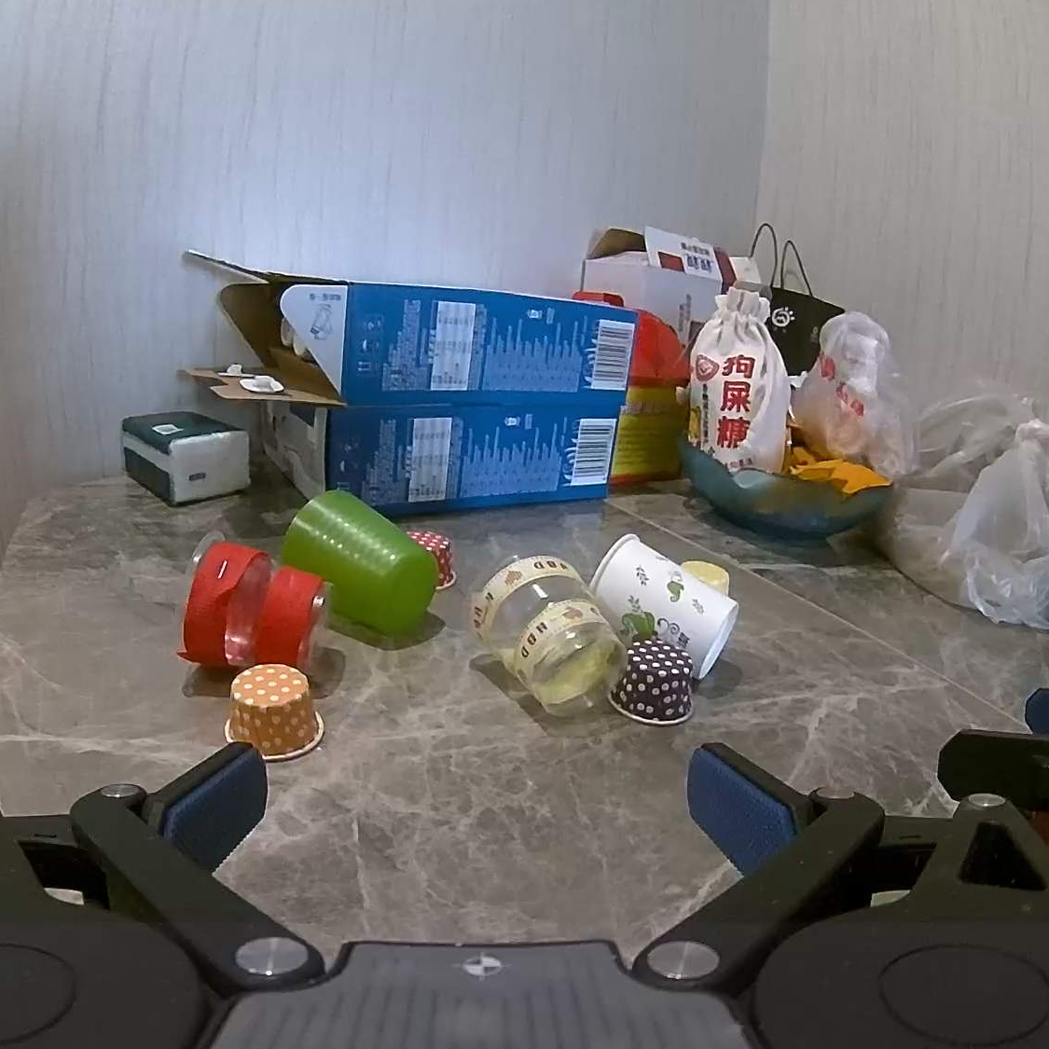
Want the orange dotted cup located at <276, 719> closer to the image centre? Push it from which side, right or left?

left

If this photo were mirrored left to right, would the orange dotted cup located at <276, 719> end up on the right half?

yes

